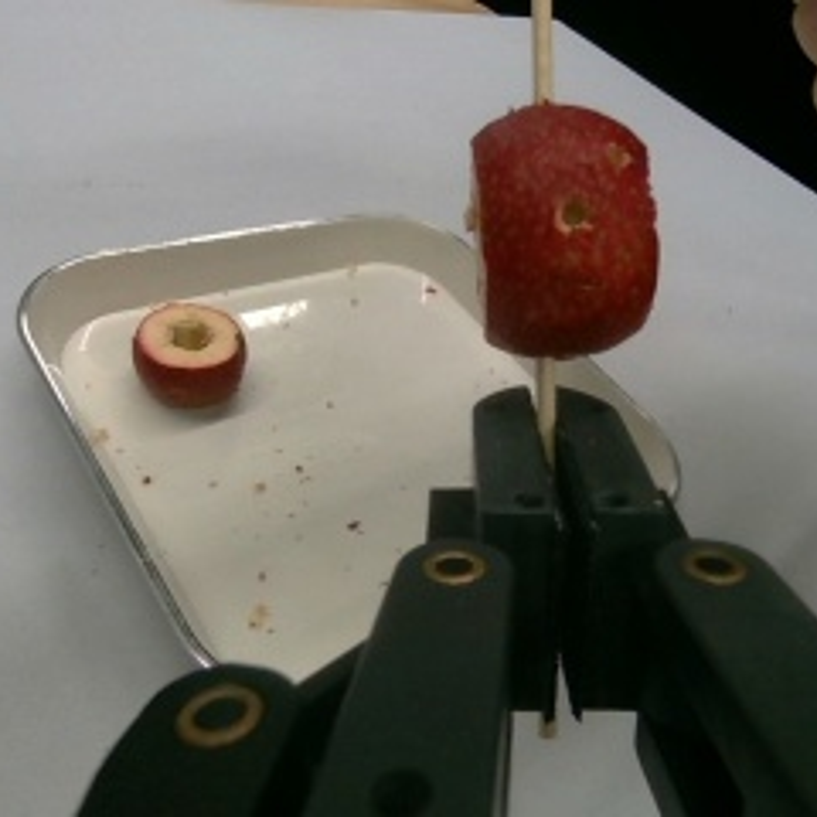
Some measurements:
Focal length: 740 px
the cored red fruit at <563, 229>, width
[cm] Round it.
Approximately 2 cm
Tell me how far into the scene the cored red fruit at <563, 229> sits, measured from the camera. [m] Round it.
Approximately 0.08 m
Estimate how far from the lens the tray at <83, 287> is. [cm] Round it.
Approximately 21 cm
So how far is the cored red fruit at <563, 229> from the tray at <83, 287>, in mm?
Approximately 175 mm
